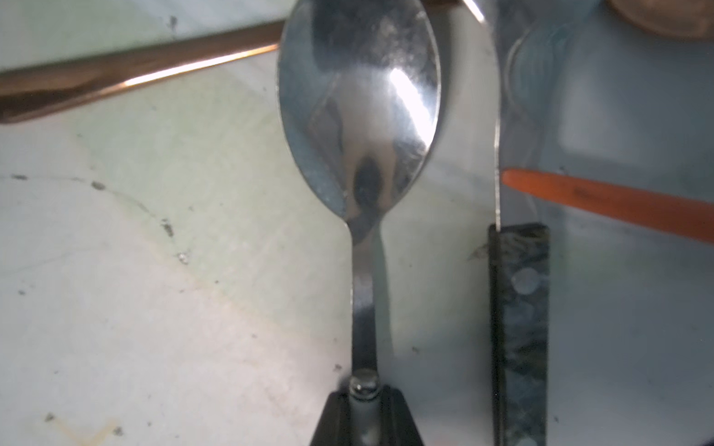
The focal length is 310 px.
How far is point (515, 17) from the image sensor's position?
0.068 metres

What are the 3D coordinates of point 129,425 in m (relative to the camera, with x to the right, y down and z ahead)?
(-0.076, 0.063, 0.102)

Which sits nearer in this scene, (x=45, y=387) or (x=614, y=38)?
(x=614, y=38)

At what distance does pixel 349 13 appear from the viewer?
0.069m

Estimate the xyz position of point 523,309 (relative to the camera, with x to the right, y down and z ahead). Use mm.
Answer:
(44, 22, 83)

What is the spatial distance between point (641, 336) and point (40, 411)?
0.191m

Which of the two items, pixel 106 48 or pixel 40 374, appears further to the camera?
pixel 40 374

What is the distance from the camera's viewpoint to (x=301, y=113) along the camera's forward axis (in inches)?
2.97

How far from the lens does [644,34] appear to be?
0.073 metres

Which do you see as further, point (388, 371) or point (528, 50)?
point (388, 371)

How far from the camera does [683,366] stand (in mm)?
91

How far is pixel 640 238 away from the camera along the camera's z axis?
0.084 metres

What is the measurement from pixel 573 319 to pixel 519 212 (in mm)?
36

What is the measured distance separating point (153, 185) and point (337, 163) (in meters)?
0.053

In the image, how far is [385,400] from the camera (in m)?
0.087

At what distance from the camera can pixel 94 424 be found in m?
0.102

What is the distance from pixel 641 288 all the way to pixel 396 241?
6.9 cm

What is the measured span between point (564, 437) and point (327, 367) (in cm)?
7.7

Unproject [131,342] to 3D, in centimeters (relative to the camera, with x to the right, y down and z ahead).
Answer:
(-7.1, 3.5, 9.5)

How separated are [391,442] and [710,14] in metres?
0.111

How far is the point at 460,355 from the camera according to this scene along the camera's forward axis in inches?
3.65
